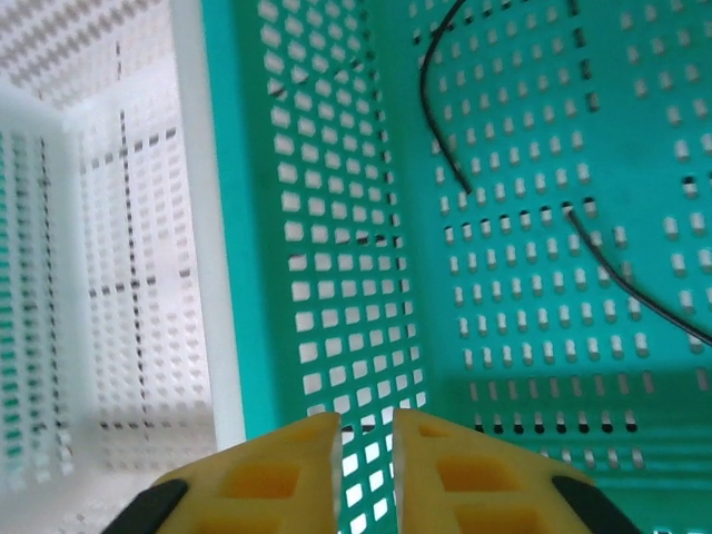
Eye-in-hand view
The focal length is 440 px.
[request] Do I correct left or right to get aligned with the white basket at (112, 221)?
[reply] left
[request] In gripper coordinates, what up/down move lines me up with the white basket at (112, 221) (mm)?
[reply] down: 39 mm
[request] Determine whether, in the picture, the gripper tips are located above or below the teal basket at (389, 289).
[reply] below
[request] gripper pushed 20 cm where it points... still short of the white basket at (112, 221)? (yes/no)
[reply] yes
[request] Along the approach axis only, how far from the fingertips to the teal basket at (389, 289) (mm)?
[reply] 107 mm
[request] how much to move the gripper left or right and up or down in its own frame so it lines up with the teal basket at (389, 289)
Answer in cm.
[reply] right: 1.3 cm, down: 2.4 cm
